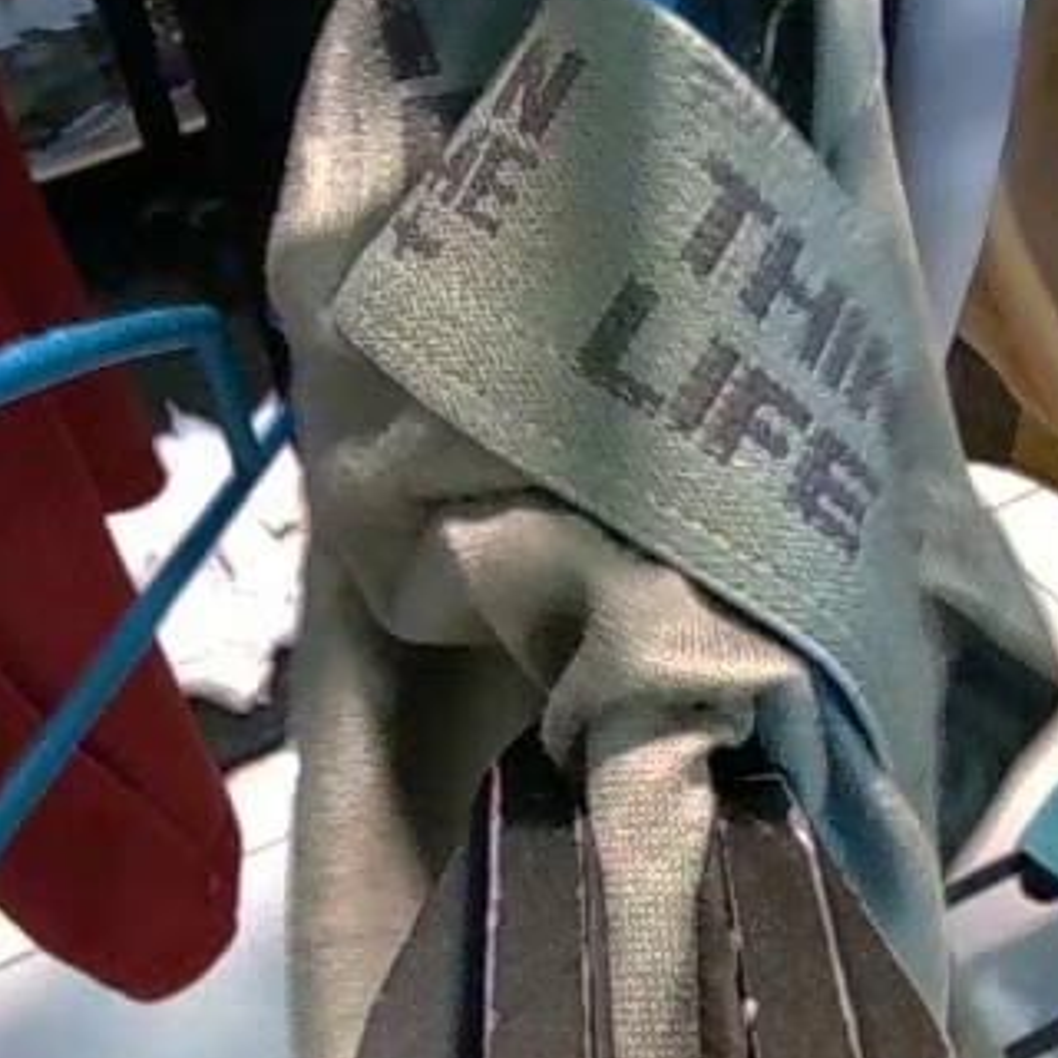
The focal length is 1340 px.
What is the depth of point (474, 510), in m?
0.10
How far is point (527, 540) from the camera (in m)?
0.10
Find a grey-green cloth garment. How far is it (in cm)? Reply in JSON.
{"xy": [643, 507], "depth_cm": 9.5}
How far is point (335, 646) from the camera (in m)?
0.12
